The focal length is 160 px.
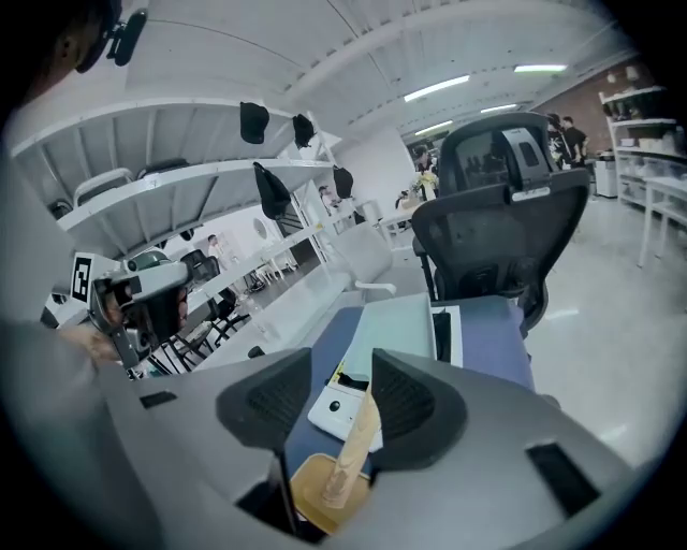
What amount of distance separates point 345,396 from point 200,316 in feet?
4.271

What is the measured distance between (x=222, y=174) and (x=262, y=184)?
0.180 meters

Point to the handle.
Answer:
(357, 436)

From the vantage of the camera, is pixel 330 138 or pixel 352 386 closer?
pixel 352 386

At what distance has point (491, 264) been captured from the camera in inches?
16.32

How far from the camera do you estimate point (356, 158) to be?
4.257m

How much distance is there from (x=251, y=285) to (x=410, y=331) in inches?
160.90

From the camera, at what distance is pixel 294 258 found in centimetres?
383.1

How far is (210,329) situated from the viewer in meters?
1.147

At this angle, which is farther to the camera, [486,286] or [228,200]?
[228,200]

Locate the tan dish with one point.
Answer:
[307,493]

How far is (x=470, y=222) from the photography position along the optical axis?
319 mm

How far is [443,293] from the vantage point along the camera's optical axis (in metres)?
0.576

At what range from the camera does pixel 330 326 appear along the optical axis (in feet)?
2.076

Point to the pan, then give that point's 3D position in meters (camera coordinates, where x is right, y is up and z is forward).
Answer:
(397, 321), at (0.112, -0.105, 0.327)

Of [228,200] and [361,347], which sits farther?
[228,200]

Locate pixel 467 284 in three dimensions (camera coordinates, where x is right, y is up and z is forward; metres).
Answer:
(0.437, -0.042, 0.497)

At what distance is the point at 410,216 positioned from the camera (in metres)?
1.614

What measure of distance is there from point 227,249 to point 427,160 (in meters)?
5.070

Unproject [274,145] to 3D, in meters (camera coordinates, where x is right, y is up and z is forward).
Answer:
(-0.633, 1.140, 1.171)
